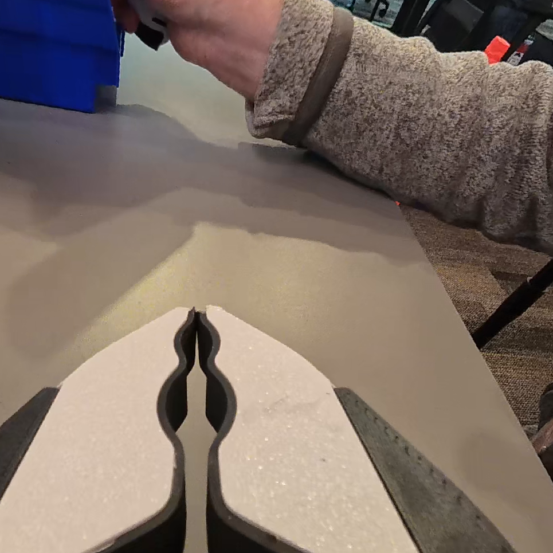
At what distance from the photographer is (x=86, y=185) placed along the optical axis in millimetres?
311

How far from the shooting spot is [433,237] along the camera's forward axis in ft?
7.138

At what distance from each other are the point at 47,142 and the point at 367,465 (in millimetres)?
340

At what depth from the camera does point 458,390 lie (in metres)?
0.282

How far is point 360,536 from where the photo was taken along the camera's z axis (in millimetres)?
64

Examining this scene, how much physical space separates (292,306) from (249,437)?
0.691 feet

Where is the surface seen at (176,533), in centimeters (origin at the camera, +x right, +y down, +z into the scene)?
(-1.6, 4.1, 6.6)

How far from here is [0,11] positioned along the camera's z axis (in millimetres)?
313

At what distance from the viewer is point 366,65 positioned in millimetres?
372

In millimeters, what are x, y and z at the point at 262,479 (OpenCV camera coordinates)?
(-2, 33, 71)

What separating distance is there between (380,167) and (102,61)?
227mm

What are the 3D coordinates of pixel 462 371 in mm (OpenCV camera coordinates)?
(110, 61, 296)

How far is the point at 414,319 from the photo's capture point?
31.7cm

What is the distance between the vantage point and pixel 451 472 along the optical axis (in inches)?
9.32

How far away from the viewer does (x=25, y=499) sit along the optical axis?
0.061 meters
